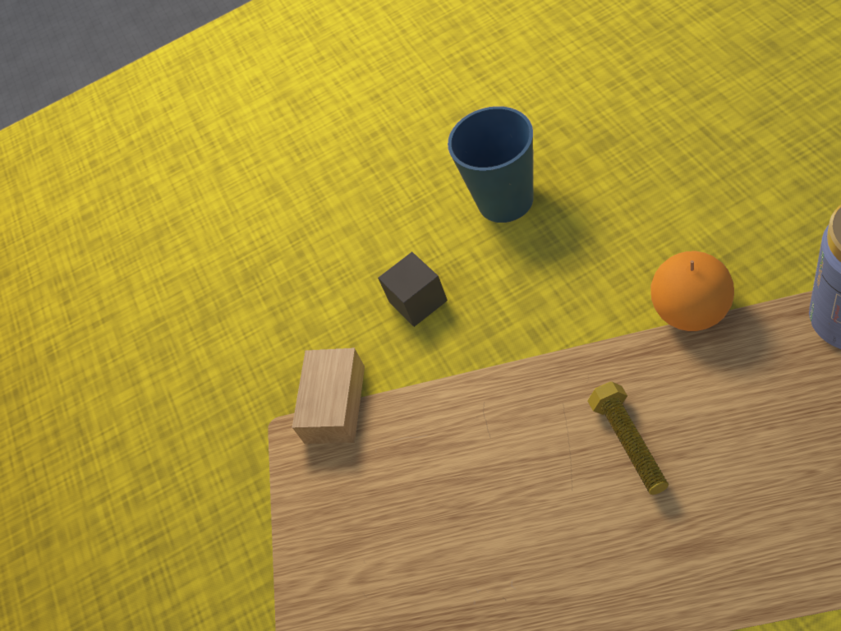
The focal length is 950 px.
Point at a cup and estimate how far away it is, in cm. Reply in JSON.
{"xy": [492, 148], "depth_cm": 84.7}
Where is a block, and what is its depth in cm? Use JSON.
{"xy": [413, 288], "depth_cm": 78.6}
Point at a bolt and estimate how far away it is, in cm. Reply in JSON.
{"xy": [627, 435], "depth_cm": 69.0}
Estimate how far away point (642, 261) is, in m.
0.794
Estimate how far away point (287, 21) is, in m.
1.088
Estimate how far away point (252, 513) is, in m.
0.748
